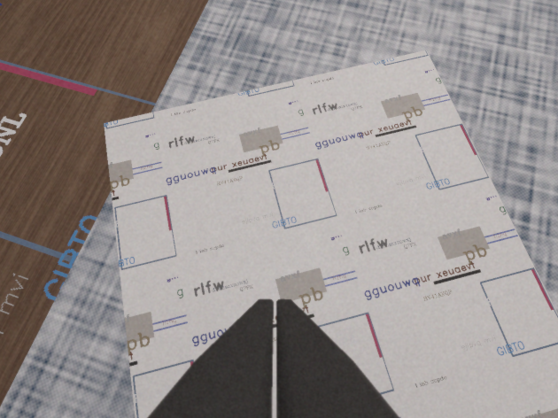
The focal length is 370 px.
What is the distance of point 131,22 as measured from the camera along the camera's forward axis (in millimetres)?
255

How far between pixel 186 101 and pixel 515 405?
0.779ft

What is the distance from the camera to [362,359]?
178mm

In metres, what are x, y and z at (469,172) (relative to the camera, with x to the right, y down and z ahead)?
(0.108, -0.021, 0.209)

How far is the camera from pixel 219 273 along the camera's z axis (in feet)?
0.63

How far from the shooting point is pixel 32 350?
183 mm

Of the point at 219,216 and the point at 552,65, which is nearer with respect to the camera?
the point at 219,216

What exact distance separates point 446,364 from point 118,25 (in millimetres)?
288

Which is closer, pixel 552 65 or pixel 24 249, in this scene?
pixel 24 249

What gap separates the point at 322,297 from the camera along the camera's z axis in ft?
0.62

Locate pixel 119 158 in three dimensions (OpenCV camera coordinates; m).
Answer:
(-0.094, -0.030, 0.218)

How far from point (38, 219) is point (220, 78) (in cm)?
13.6

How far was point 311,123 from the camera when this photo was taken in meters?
0.22

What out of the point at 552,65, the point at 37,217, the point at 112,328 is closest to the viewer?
the point at 112,328

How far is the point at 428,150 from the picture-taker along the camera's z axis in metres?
0.21

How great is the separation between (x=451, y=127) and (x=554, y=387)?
143 millimetres

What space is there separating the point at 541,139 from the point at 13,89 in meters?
0.33

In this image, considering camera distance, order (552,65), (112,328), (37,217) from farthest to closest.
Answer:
(552,65) > (37,217) > (112,328)

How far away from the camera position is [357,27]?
0.25 meters

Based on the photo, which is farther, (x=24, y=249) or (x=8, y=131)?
(x=8, y=131)

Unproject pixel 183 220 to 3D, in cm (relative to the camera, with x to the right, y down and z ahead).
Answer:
(-5.3, 0.6, 20.4)

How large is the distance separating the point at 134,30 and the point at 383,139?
0.602 ft

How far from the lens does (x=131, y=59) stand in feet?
0.80
